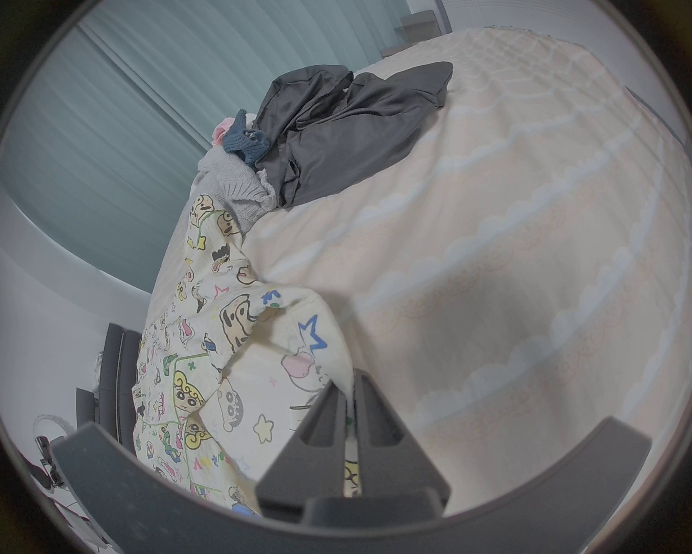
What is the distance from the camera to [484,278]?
96mm

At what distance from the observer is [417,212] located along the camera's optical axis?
134 millimetres

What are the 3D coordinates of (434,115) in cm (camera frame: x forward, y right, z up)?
(17.7, 11.3, 20.5)

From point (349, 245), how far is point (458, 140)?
158 mm

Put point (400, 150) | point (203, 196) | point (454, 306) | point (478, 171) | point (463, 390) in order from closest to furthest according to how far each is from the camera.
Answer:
point (463, 390) < point (454, 306) < point (478, 171) < point (400, 150) < point (203, 196)

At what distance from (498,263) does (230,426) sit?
0.23 meters

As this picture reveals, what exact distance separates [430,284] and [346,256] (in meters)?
0.07

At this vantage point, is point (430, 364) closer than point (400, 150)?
Yes

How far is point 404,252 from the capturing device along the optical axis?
125mm

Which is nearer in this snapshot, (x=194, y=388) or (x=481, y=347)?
(x=481, y=347)

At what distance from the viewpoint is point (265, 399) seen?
10.4 cm

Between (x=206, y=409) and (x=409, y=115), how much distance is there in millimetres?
367

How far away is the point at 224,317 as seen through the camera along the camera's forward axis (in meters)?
0.11

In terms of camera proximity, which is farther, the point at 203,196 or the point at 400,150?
the point at 203,196

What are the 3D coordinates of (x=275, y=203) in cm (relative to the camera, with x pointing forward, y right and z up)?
(23.4, -9.4, 9.9)

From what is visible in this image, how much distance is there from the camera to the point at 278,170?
0.743ft

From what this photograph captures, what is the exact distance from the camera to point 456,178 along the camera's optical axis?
0.426 ft

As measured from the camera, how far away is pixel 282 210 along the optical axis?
23.4 cm

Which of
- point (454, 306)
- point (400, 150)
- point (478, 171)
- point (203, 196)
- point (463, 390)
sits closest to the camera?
point (463, 390)

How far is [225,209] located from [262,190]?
0.07 meters

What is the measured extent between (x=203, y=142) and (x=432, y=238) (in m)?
1.48

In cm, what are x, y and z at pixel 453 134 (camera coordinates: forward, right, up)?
(15.0, 11.4, 15.0)

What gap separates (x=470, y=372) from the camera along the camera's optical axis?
8.1 centimetres
